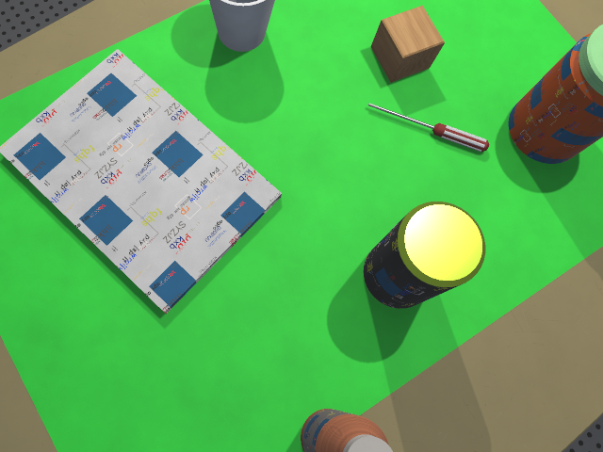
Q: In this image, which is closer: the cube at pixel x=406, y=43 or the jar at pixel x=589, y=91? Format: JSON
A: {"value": "jar"}
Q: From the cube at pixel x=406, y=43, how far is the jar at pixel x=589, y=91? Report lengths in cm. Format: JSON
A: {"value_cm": 16.9}
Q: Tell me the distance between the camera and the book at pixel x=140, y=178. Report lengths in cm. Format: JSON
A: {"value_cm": 50.5}
